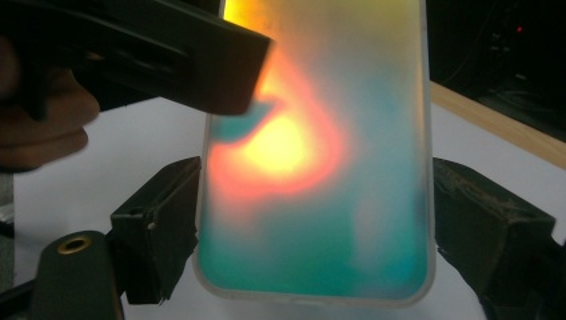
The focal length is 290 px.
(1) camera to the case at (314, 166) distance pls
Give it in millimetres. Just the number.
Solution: 82
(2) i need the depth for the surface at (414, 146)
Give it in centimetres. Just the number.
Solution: 8
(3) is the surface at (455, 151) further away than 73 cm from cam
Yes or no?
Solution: no
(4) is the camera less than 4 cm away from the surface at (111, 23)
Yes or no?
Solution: no
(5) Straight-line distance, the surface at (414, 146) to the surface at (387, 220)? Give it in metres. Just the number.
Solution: 0.02
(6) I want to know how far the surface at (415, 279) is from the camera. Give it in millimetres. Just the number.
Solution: 76
